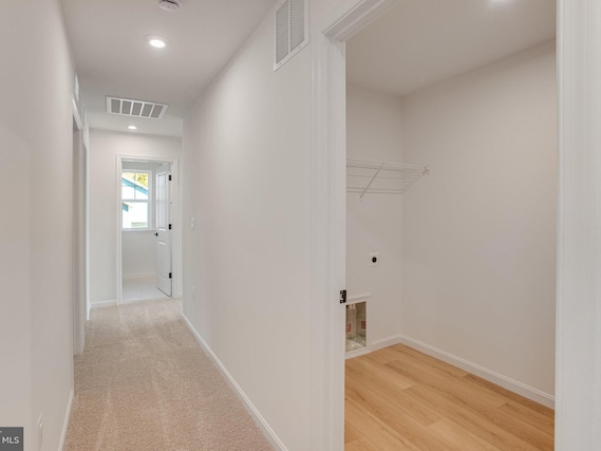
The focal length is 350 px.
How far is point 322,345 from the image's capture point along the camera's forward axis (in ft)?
5.19

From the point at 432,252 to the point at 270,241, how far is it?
1.97 meters

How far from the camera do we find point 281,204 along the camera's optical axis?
1.95 meters

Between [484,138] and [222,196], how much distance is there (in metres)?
2.25

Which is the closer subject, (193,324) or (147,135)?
(193,324)

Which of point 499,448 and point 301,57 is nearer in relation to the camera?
point 301,57

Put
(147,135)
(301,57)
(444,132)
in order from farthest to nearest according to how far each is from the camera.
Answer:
(147,135) → (444,132) → (301,57)

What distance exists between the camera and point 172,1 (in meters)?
1.92

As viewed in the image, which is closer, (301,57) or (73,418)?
(301,57)

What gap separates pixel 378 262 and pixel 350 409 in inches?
57.5

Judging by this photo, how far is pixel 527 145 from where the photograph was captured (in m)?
2.66

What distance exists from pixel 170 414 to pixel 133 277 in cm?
560

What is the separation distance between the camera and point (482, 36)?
244cm

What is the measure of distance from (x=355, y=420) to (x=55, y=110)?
2.61 metres

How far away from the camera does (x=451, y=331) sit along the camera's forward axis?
323 cm

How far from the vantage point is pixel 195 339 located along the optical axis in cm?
367

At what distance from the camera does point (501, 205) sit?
2835mm

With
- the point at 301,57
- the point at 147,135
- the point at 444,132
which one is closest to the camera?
the point at 301,57

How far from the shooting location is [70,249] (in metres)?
2.45

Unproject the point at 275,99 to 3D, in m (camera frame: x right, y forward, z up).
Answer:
(-0.15, 2.02, 0.74)

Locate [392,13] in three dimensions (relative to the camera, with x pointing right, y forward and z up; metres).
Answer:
(0.55, 2.10, 1.28)

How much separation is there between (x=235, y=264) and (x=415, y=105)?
2433 millimetres

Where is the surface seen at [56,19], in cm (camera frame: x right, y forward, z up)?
(-130, 179, 110)
